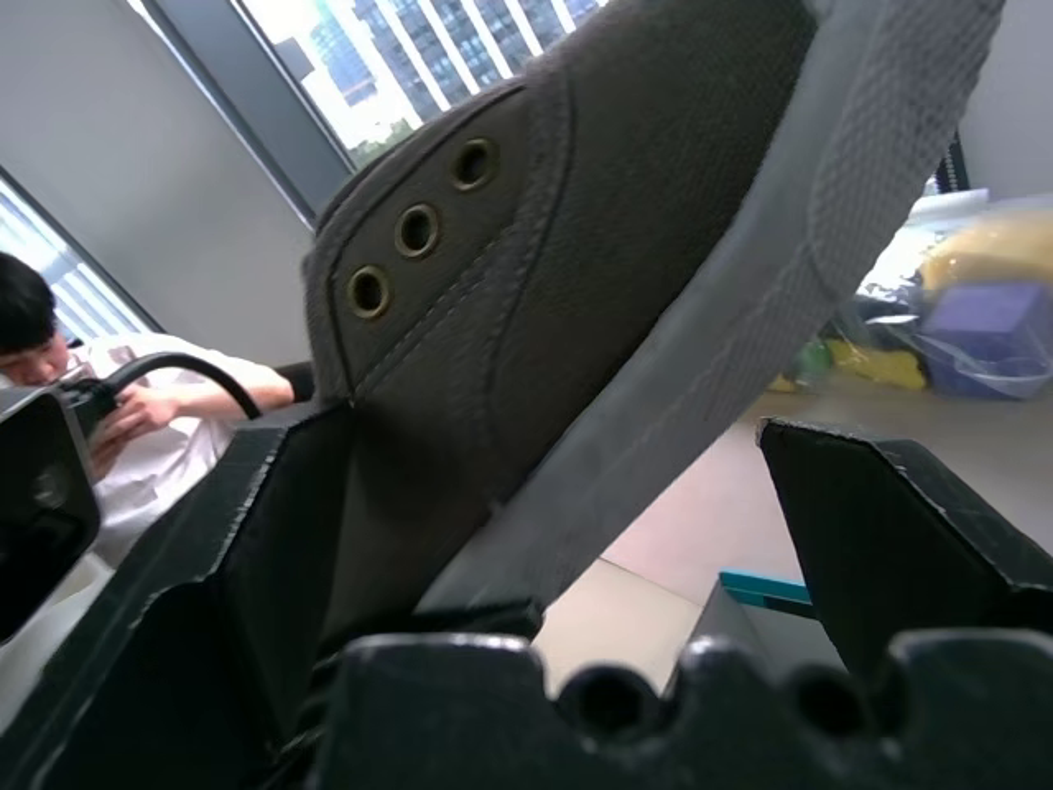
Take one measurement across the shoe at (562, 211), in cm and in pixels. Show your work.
Actual span ≈ 6.1 cm
Endpoints: (460, 108), (751, 401)
Span in pixels = sqrt((751 - 460)^2 + (401 - 108)^2) = 413 px
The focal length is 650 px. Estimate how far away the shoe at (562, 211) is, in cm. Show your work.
Distance = focal length * actual span / span in pixels = 650 * 6.1 / 413 = 9.6 cm
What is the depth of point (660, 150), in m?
0.088
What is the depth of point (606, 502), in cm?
9.5
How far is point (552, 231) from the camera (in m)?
0.088
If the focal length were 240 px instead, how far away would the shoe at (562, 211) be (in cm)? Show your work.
Distance = focal length * actual span / span in pixels = 240 * 6.1 / 413 = 3.5 cm
